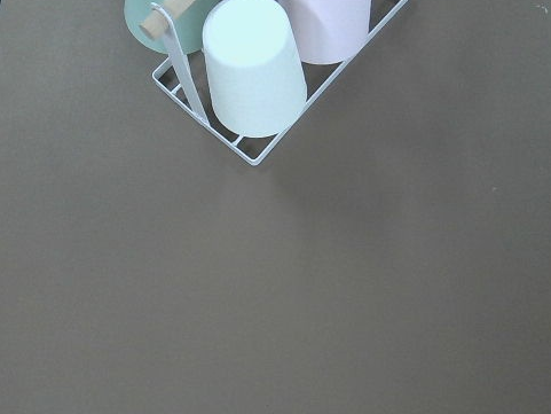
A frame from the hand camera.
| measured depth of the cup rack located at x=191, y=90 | 17 inches. |
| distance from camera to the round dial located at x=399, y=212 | Not in frame. |
